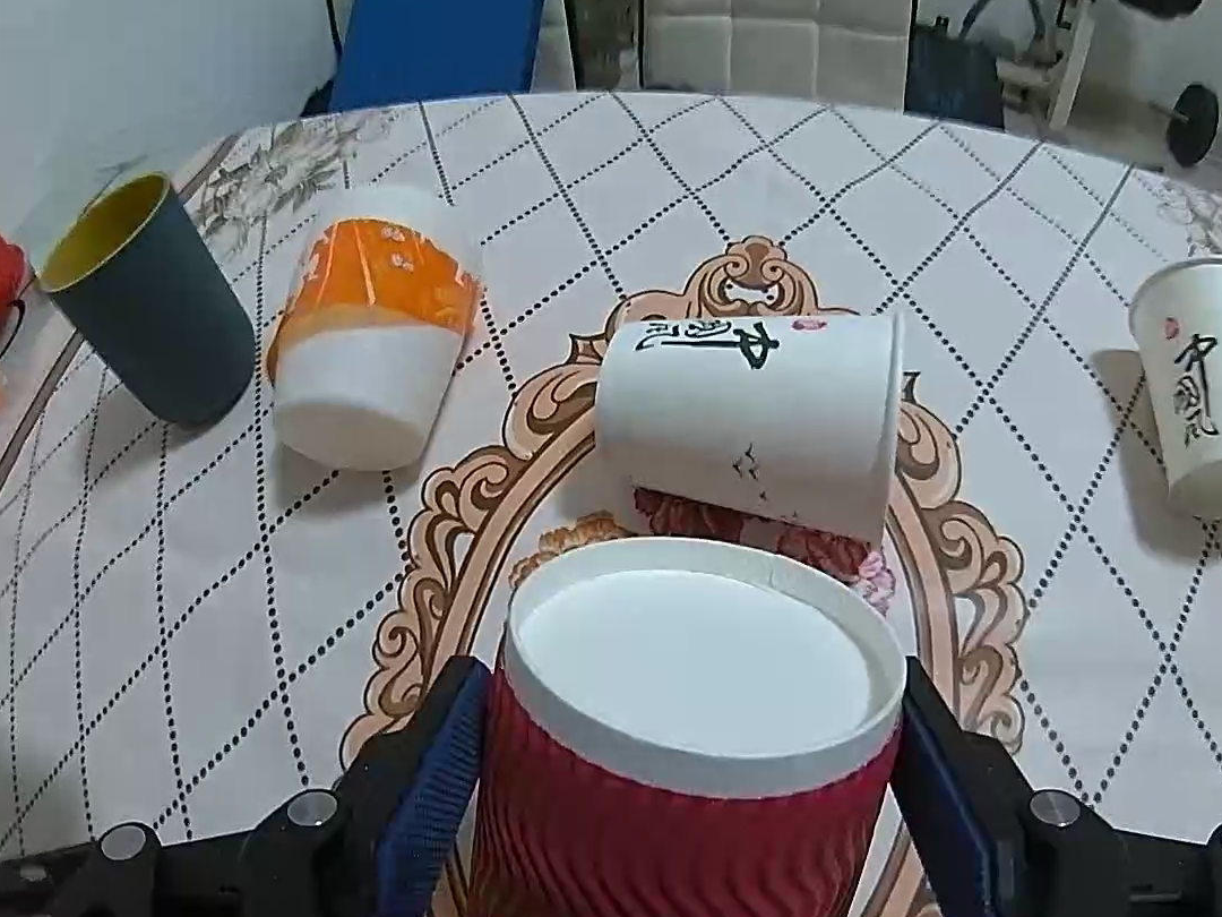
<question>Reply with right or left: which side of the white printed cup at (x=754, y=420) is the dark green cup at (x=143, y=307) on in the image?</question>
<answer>left</answer>
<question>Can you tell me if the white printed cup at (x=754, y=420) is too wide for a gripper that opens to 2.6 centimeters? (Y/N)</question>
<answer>Y</answer>
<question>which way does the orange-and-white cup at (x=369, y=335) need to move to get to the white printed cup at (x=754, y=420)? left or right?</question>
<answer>right</answer>
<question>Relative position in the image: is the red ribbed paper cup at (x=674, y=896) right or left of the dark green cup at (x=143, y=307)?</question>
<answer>right</answer>
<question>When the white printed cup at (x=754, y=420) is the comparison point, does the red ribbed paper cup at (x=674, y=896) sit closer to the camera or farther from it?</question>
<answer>closer</answer>
